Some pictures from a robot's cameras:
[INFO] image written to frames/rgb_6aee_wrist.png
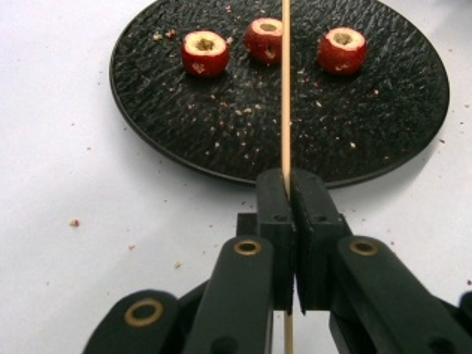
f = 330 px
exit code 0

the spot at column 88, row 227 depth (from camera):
16.2 cm
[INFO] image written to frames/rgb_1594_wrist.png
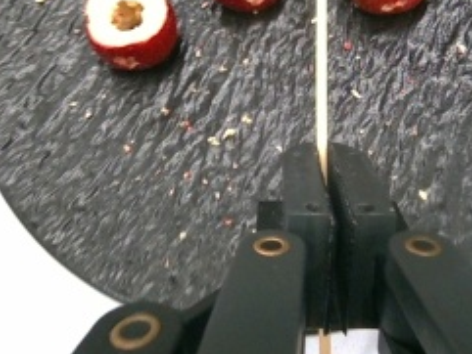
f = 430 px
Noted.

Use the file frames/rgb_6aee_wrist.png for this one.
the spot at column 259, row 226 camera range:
7.8 cm
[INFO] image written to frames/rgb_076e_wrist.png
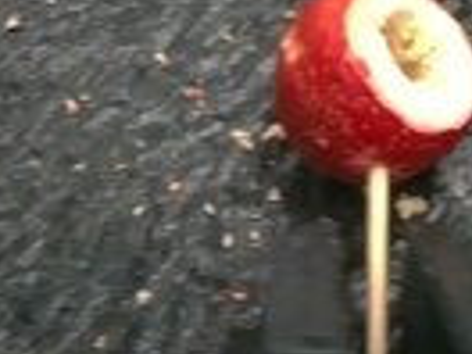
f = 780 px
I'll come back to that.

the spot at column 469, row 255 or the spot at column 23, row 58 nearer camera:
The spot at column 469, row 255
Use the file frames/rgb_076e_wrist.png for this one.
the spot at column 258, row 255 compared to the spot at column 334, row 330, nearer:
The spot at column 334, row 330
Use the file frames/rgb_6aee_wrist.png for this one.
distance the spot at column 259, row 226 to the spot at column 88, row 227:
11.5 cm
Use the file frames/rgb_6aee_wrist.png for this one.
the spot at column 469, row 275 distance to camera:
14.5 cm
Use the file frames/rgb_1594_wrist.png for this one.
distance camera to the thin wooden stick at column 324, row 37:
14.4 cm
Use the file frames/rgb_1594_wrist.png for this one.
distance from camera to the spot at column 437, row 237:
7.0 cm
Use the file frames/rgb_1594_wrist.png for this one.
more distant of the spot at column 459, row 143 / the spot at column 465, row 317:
The spot at column 459, row 143
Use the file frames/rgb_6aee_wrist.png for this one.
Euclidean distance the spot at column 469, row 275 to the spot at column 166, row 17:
24.3 cm
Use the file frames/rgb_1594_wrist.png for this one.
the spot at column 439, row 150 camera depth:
12.6 cm
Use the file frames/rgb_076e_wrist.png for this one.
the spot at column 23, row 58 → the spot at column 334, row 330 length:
7.9 cm
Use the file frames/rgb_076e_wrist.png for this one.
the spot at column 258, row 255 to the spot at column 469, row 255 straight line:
3.9 cm
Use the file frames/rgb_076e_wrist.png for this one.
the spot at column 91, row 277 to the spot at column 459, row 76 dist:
5.8 cm
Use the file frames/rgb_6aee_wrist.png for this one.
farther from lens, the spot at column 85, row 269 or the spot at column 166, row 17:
The spot at column 166, row 17
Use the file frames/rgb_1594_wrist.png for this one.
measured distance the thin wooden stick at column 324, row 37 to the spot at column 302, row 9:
1.6 cm
